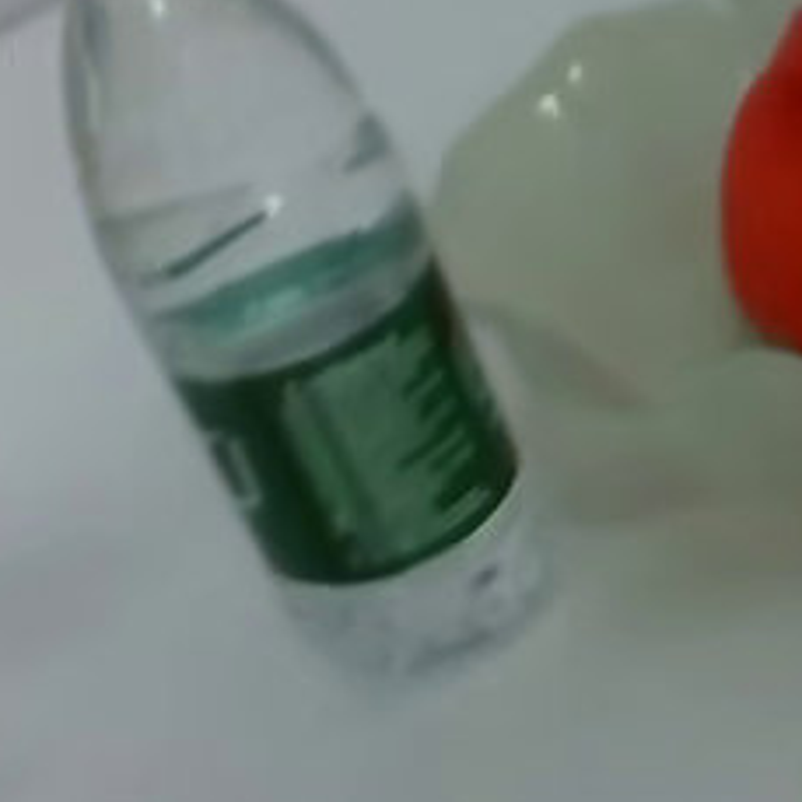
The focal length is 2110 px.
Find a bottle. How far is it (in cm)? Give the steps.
Position in the image: (246, 190)
Edge pixels: (133, 309), (399, 176)
Span in pixels = √((399 − 133)² + (309 − 176)²) = 297 px
True span ≈ 5.6 cm
Distance from the camera = focal length × true span ÷ span in pixels = 2110 × 5.6 ÷ 297 = 39.8 cm
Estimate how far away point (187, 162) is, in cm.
38.2
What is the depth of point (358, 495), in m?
0.414
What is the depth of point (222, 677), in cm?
46.8
